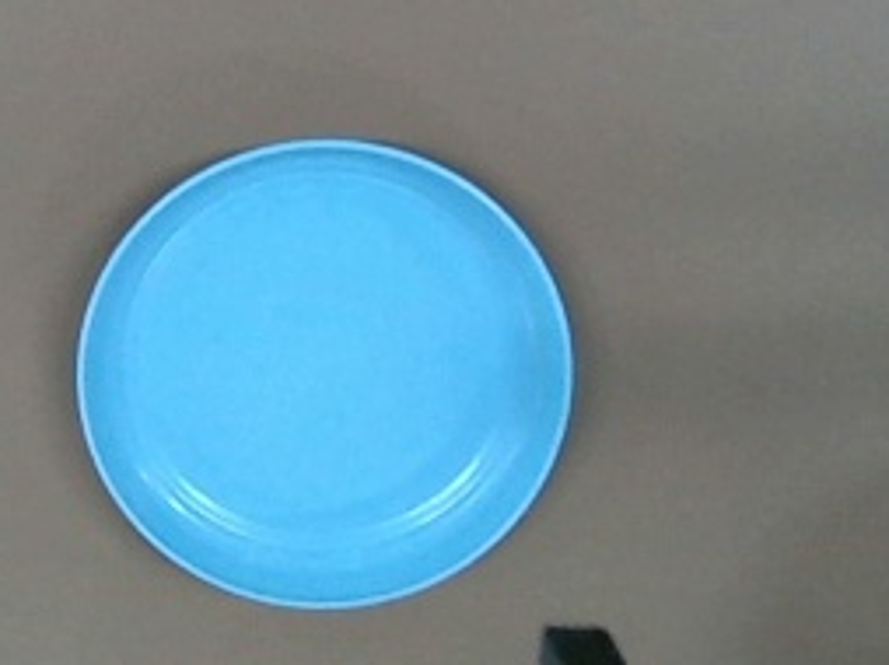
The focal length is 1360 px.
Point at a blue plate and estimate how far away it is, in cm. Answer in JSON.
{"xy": [323, 344], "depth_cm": 55.9}
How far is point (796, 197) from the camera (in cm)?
54.9
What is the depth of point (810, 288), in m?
0.557
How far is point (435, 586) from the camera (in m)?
0.586
